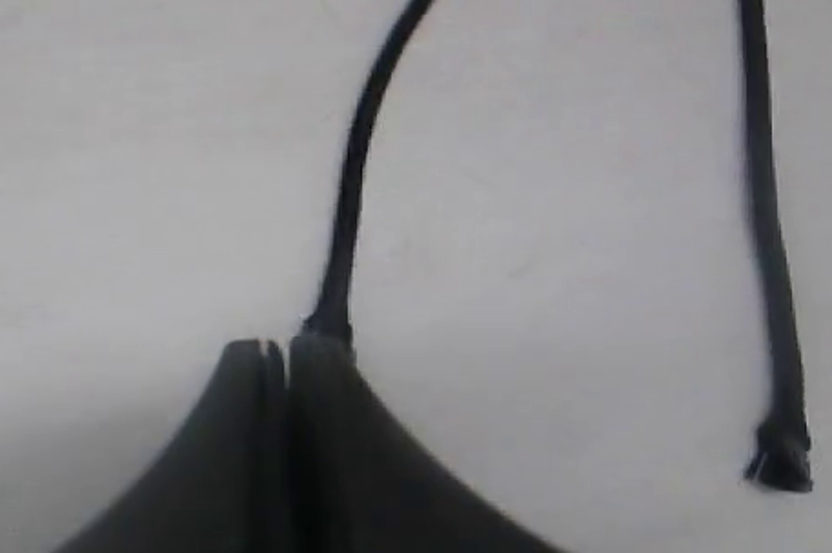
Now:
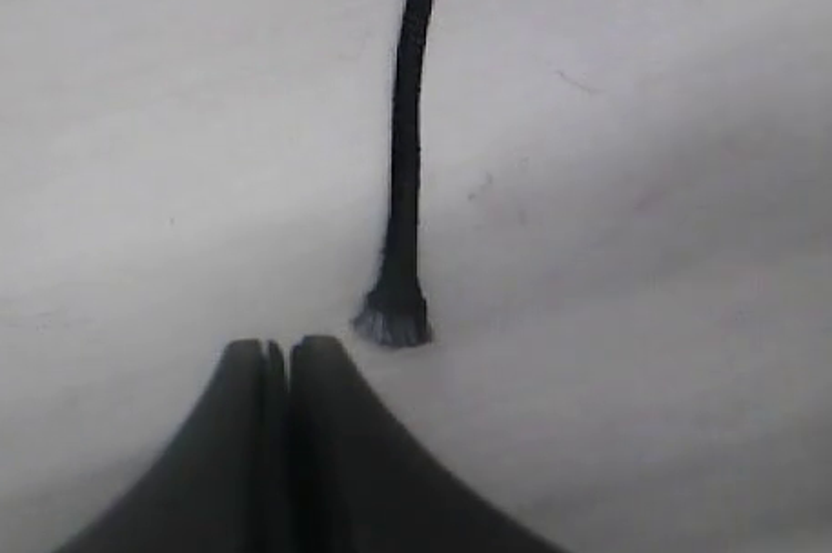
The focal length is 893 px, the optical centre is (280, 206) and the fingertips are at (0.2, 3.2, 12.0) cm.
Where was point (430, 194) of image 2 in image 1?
[362, 246]
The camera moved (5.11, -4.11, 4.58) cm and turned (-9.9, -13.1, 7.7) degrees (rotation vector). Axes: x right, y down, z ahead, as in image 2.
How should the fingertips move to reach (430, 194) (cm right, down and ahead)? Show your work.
In image 1: (362, 246)
Lens distortion: small
Corrected for the turn = (362, 246) rotated by (9.9, 13.1, -7.7) degrees = (572, 63)
Parallax in x = 572 - 430 = 142 px
Pixels from centre = 572 - 280 = 292 px
Depth = (focal length * move right - pixels from centre * move ahead) / parallax = (893 * 5.11 - 292 * 4.58) / 142 = (4563.23 - 1337.36) / 142 = 3225.87 / 142 = 22.7 cm
Right of the camera = (x - centre x) * depth / focal length = (430 - 280) * 22.7 / 893 = 3.8 cm
Down from the camera = (y - centre y) * depth / focal length = (194 - 206) * 22.7 / 893 = -0.3 cm
Offset = (right, down, depth) - fingertips = (3.8, -0.3, 22.7) - (0.2, 3.2, 12.0) = (3.6, -3.5, 10.7) cm
Is that point where the fingertips would close? no
